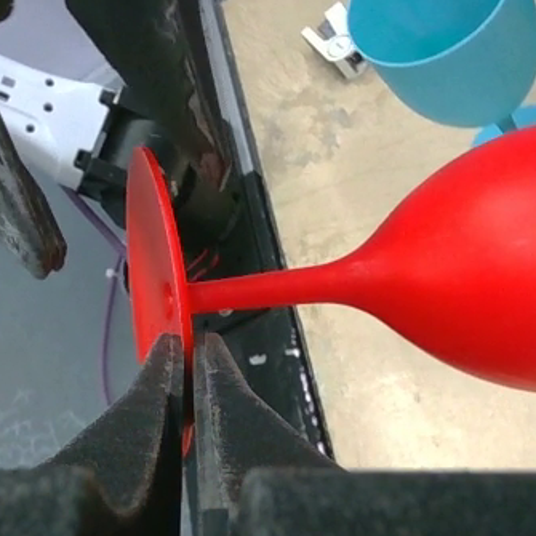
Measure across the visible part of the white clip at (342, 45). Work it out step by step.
Real size ~ 5.2 cm
Edges: (323, 21), (363, 71)
Size in pixels = sqrt((363 - 323)**2 + (71 - 21)**2) = 64 px
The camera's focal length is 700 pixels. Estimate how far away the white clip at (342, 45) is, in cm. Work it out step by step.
Depth = focal length * real size / size in pixels = 700 * 5.2 / 64 = 56.9 cm
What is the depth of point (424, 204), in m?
0.179
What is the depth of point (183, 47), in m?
0.168
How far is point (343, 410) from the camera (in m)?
0.454
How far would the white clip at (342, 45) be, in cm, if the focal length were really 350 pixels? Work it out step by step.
Depth = focal length * real size / size in pixels = 350 * 5.2 / 64 = 28.4 cm
